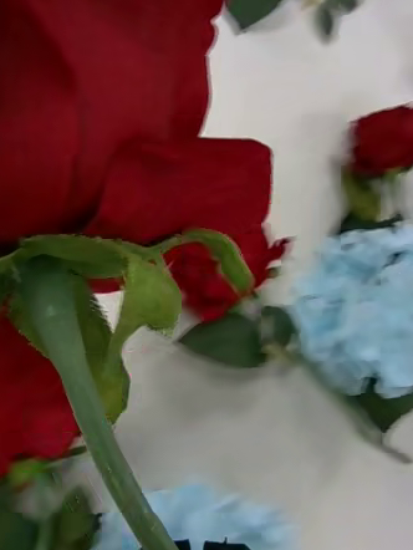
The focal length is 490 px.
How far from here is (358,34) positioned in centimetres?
58.8

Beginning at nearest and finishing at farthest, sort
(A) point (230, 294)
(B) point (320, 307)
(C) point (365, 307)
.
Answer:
(A) point (230, 294) < (C) point (365, 307) < (B) point (320, 307)

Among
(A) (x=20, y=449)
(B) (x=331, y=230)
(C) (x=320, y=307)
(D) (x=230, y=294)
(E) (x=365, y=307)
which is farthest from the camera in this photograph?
(B) (x=331, y=230)

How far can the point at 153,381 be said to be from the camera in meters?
0.34

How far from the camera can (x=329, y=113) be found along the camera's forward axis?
0.52m

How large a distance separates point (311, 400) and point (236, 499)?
125 mm

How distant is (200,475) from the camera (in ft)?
1.11

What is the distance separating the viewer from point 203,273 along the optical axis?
0.32 m

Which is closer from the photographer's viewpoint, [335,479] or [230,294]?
[230,294]

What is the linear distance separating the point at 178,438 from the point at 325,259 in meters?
0.21

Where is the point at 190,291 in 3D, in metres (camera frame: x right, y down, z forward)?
(-0.011, 0.012, 0.346)

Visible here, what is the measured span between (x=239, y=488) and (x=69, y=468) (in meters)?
0.13

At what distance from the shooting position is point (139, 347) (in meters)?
0.34

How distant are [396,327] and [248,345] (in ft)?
0.39

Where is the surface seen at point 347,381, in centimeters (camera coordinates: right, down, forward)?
(11.6, 8.8, 39.7)

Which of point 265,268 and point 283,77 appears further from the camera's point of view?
point 283,77

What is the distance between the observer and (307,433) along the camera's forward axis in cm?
39.6

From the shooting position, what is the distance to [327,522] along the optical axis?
0.38 metres

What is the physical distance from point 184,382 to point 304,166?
0.25 meters

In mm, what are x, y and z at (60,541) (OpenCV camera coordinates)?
(-84, 153, 266)

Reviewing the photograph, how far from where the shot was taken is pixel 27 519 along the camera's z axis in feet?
0.82

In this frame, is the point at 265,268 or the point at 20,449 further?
the point at 265,268

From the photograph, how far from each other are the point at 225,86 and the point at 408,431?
0.36m
